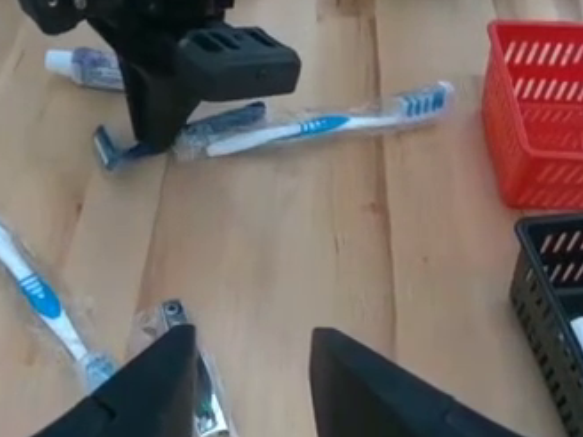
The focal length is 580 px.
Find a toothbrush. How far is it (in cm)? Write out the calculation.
Position in the image: (422, 103)
Endpoints: (222, 156), (451, 97)
Apparent size = sqrt((451 - 222)^2 + (156 - 97)^2) = 236 px
Real size ≈ 16.0 cm
Depth = focal length * real size / apparent size = 580 * 16.0 / 236 = 39.3 cm
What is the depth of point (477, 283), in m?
0.313
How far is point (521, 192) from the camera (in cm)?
32.3
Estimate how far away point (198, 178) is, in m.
0.361
